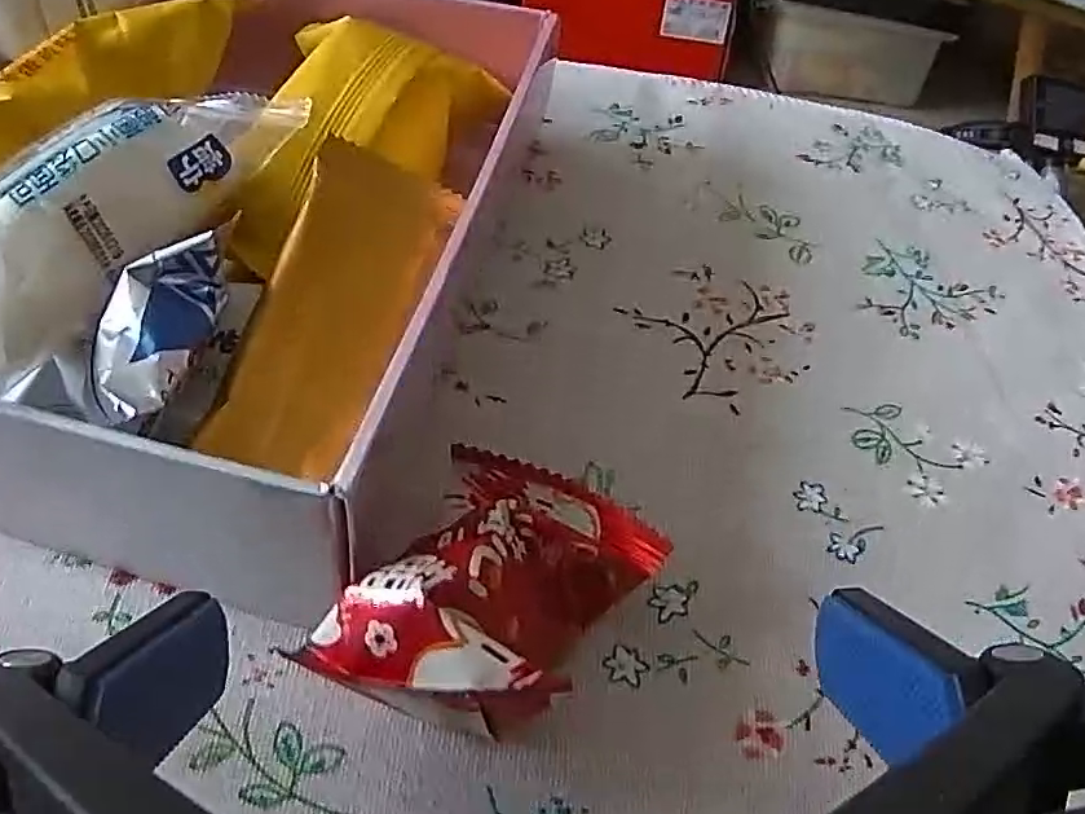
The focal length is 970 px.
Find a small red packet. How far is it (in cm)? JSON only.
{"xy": [461, 632], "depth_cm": 14.8}
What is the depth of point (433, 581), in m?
0.152
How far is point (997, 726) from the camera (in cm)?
7.4
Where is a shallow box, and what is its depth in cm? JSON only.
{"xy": [273, 545], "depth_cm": 15.8}
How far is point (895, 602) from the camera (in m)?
0.194
